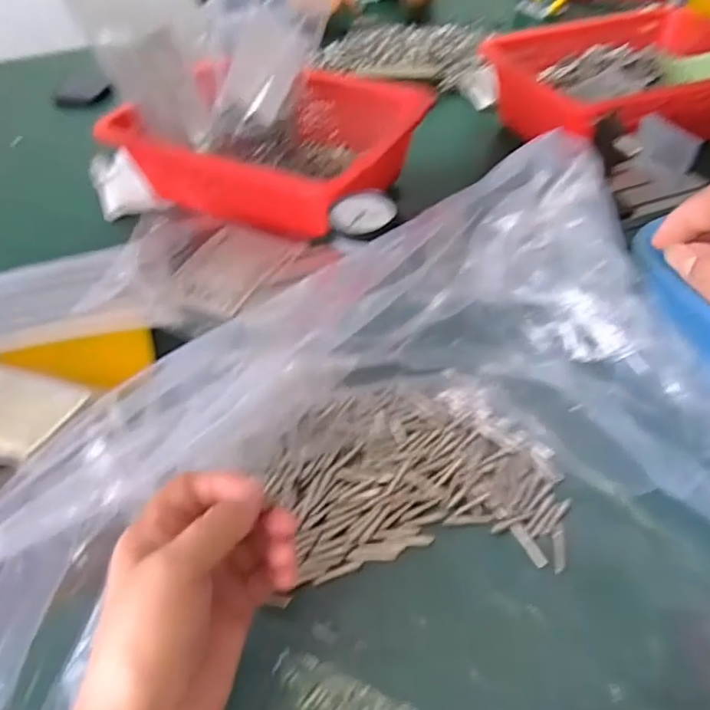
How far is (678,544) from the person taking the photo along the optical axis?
345 millimetres

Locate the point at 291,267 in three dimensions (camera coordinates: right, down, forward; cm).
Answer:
(-5.6, -7.8, 50.1)

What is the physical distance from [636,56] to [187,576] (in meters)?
0.779

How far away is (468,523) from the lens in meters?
0.358

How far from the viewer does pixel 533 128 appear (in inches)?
26.34

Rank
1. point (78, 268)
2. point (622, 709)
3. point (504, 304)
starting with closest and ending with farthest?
point (622, 709) < point (504, 304) < point (78, 268)

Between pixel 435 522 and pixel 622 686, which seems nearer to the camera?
pixel 622 686

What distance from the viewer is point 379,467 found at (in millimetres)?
379

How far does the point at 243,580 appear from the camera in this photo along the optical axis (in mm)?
301

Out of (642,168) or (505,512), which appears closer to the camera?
(505,512)

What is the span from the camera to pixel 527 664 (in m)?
0.302

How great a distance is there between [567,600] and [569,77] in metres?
0.633

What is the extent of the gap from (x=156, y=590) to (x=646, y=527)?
289mm

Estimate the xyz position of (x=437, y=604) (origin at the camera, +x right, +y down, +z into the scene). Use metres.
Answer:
(0.048, 0.145, 0.328)

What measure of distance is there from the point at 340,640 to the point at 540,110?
1.918ft

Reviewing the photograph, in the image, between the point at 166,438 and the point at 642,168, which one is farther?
the point at 642,168

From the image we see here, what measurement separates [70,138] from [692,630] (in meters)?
0.928

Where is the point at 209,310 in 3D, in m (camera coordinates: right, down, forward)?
(-0.124, -0.038, 0.481)

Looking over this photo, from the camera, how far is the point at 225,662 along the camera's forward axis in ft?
0.876

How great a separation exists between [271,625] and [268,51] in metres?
0.582

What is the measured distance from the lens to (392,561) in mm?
346

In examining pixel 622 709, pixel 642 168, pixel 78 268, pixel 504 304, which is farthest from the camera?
pixel 78 268

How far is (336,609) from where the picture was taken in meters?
0.329
